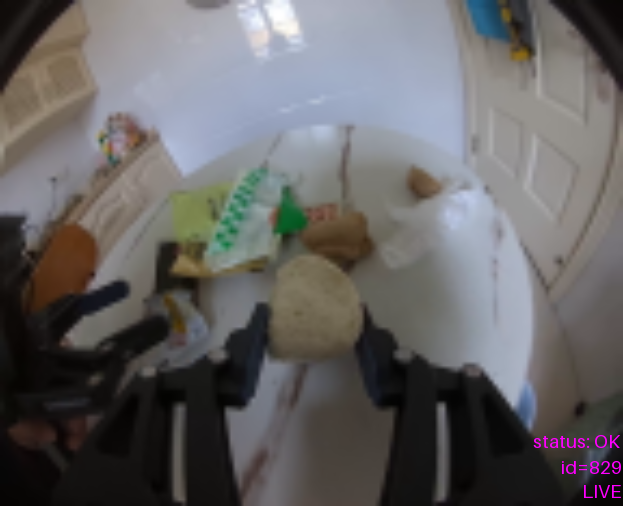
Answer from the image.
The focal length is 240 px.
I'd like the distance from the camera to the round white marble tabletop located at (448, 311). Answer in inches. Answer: 4.4 inches
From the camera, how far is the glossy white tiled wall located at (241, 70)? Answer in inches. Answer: 35.0 inches
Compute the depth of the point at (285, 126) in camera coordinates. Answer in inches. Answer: 44.1 inches
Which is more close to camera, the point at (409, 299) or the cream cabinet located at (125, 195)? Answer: the point at (409, 299)
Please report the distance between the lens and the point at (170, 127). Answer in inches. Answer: 41.9 inches
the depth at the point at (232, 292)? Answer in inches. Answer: 6.8 inches
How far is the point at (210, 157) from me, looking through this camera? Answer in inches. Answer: 48.2 inches
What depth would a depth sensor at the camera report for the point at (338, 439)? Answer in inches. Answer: 3.4 inches
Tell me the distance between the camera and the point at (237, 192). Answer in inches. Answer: 7.1 inches
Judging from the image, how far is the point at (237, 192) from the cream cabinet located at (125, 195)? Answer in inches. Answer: 43.2 inches
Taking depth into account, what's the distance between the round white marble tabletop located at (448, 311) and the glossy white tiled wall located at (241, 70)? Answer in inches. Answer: 49.2 inches
